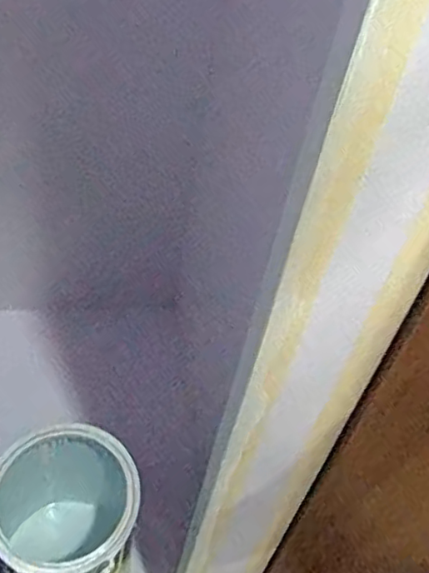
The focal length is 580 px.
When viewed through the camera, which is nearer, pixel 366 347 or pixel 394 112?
pixel 394 112

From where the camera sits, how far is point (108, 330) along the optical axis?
872mm

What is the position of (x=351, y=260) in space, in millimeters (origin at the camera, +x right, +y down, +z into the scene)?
(74, -15, 321)

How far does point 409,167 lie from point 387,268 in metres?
0.073

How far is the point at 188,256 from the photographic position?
85.9 cm

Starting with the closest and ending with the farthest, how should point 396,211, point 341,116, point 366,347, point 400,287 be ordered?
1. point 341,116
2. point 396,211
3. point 400,287
4. point 366,347

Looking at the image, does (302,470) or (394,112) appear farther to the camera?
(302,470)

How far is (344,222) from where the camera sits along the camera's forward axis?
296 millimetres

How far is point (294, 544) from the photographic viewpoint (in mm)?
829

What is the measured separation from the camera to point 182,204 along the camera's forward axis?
85.2cm

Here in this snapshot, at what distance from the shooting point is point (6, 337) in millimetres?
860

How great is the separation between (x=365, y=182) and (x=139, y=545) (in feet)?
2.193

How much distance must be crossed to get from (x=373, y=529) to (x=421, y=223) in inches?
23.68

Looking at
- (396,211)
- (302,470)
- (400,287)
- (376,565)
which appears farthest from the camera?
(376,565)

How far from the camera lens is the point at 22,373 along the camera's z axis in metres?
0.853

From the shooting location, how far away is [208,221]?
2.780 feet

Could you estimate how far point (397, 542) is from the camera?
78.4 centimetres

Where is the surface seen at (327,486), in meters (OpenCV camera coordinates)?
(0.150, 0.263, 0.830)

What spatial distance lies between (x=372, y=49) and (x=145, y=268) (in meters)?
0.673

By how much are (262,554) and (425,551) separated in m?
0.266

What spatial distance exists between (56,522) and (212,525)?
0.344 metres

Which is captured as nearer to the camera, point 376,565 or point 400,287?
point 400,287

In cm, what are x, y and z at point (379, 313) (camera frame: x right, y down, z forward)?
(9.9, 1.5, 36.0)
